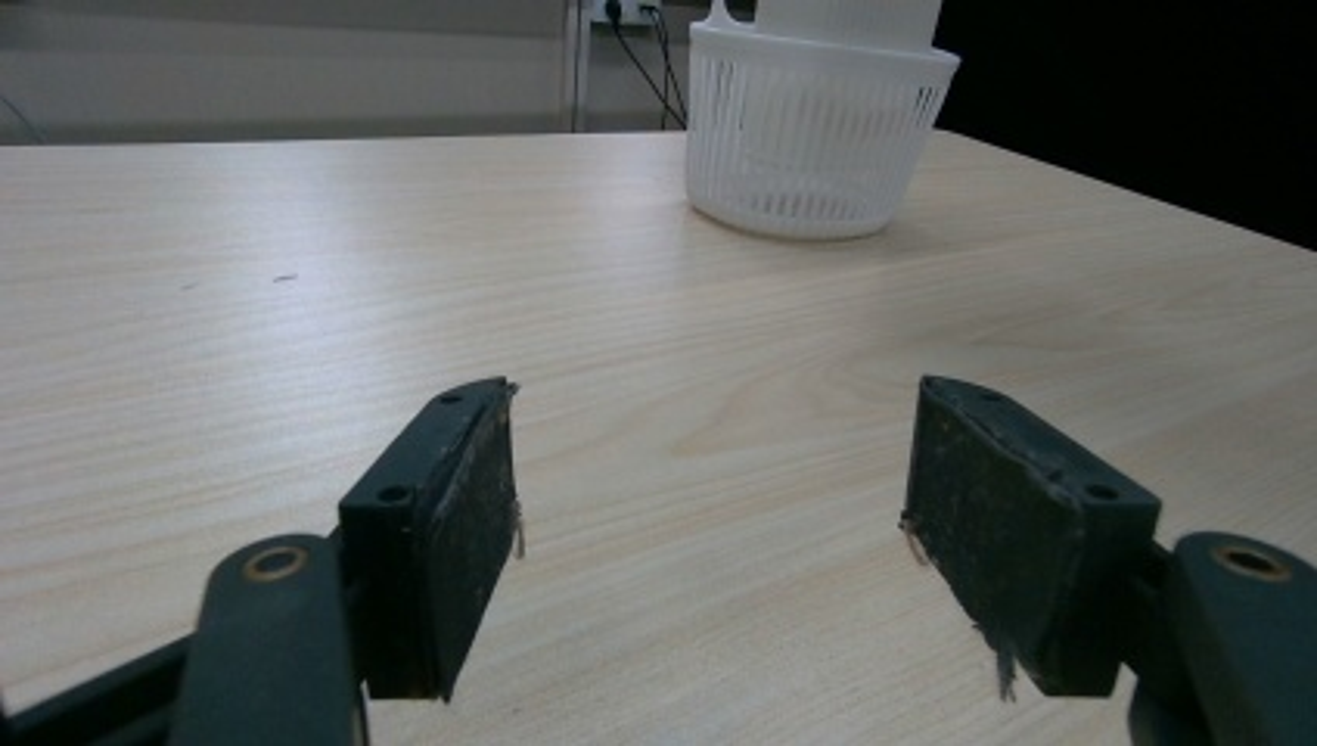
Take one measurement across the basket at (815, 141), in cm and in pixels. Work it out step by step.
Real size: about 12.5 cm
Opposite edges: (688, 119), (933, 119)
Size in the image = 933 - 688 = 245 px
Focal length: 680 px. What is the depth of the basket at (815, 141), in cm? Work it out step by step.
Distance = focal length * real size / size in the image = 680 * 12.5 / 245 = 34.7 cm
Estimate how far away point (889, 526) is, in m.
0.19
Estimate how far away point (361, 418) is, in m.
0.20
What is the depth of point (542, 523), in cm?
17.3
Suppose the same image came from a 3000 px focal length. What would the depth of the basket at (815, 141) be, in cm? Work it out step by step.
Distance = focal length * real size / size in the image = 3000 * 12.5 / 245 = 153.1 cm
